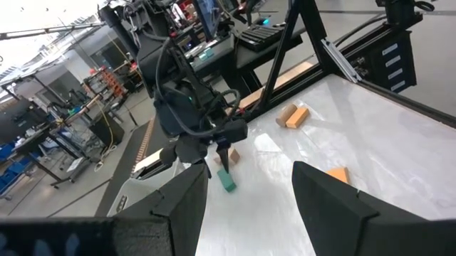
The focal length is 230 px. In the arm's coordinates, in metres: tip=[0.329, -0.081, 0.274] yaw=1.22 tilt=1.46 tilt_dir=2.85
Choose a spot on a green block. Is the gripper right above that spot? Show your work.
Green block: pixel (229, 184)
Where the gripper would land: below the image
Gap right in the image ≈ -0.143 m
Gap up in the image ≈ 0.315 m
Image right, in the arm's axes = (cos(yaw), sin(yaw)) = (cos(1.22), sin(1.22)) = (0.344, 0.939)
Image up, in the arm's axes = (-sin(yaw), cos(yaw)) = (-0.939, 0.344)
Move = gap right · image right + gap up · image up = -0.143 · (0.344, 0.939) + 0.315 · (-0.939, 0.344) = (-0.345, -0.026) m
New position = tip + move = (0.329, -0.081) + (-0.345, -0.026) = (-0.016, -0.107) m
Distance to move = √((-0.345)² + (-0.026)²) = 0.346 m
Lined up (within 0.02 m)? 0.346 ≥ 0.02, so no
